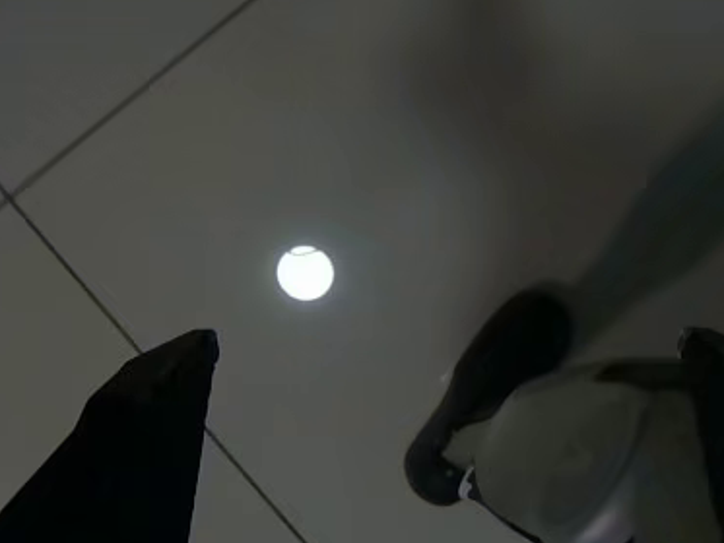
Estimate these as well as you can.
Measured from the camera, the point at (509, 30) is 571 mm away.
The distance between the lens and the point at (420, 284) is 594 mm.
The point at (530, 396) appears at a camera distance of 344 mm.
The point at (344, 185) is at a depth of 589 mm.
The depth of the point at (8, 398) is 611 mm.
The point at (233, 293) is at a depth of 600 mm.
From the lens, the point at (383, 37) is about 577 mm away.
